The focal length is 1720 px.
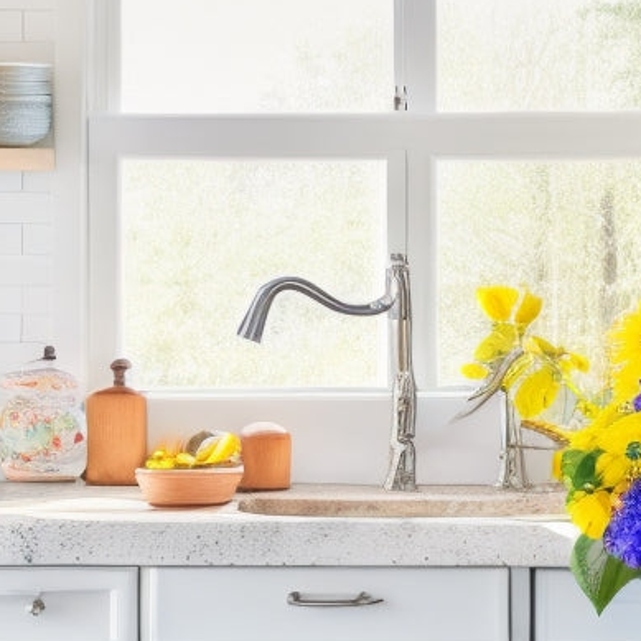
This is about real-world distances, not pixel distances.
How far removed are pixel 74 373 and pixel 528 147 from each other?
1200 millimetres

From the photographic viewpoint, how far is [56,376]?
12.8 feet

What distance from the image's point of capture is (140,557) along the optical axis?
3257mm

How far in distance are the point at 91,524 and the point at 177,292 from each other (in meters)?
0.96

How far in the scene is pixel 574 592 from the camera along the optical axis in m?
3.28

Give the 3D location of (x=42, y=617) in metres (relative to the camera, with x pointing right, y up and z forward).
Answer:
(-0.53, -0.57, 3.26)

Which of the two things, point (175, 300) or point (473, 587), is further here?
point (175, 300)

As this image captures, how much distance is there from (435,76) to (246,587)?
145 cm

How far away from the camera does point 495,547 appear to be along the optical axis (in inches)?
129

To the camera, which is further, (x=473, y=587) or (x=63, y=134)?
(x=63, y=134)

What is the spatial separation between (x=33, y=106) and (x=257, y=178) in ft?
1.87

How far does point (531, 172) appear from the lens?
415cm

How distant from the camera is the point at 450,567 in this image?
328 centimetres

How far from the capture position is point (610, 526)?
61.3 inches

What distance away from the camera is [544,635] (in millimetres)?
3286

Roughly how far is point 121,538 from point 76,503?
315mm

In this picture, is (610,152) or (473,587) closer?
(473,587)

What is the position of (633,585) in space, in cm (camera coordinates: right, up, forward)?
(61, -51, 337)

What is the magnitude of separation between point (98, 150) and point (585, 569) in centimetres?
265

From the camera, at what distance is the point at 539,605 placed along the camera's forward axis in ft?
10.8

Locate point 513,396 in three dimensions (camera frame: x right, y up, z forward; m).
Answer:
(0.44, -0.17, 3.94)
